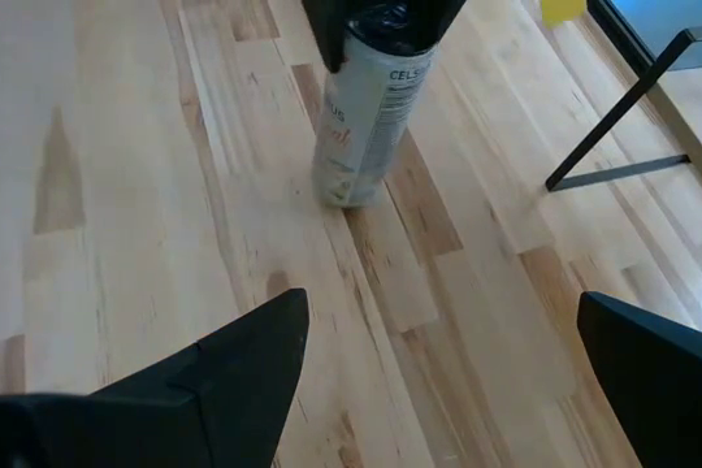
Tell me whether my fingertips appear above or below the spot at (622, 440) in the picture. In the picture, the fingertips are above the spot at (622, 440).
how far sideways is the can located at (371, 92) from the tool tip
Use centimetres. That's 3.6 centimetres left.
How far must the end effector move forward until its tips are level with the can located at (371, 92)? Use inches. 6.2 inches more.
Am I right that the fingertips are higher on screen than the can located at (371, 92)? No.
